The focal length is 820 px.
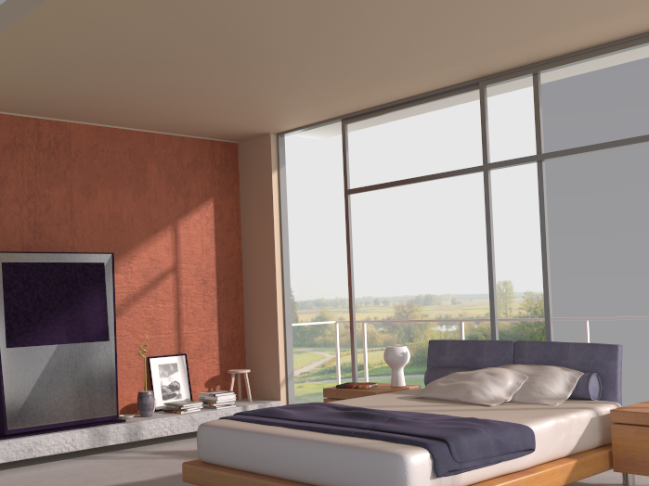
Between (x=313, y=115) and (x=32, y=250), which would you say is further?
(x=313, y=115)

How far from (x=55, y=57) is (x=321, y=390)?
20.6 m

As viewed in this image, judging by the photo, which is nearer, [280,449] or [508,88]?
[280,449]

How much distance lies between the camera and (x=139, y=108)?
7.62 meters

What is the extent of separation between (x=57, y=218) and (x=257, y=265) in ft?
7.40

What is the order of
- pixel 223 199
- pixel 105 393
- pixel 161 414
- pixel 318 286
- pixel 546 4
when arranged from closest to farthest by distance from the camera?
pixel 546 4 → pixel 105 393 → pixel 161 414 → pixel 223 199 → pixel 318 286

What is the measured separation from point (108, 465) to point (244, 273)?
2.95m

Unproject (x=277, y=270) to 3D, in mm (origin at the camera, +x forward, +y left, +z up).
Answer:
(8847, 509, -296)

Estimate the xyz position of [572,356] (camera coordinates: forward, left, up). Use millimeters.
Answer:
(5896, -1775, -816)

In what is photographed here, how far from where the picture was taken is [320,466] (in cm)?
439

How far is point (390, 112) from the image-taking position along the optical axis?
788 centimetres

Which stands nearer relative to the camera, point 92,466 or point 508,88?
point 92,466

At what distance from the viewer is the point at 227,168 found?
30.2ft

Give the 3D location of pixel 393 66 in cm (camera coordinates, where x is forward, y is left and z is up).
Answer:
(659, -54, 140)

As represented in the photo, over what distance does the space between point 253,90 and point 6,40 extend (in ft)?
7.20

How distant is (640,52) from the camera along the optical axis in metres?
6.52

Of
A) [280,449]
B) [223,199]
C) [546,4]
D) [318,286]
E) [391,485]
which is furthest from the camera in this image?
[318,286]

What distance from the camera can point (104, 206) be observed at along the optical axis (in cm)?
814

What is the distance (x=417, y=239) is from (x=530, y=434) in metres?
21.6

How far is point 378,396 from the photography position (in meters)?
6.30

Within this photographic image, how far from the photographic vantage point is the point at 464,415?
5142mm

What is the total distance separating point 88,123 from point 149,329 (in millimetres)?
2143

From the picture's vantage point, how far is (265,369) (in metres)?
8.94
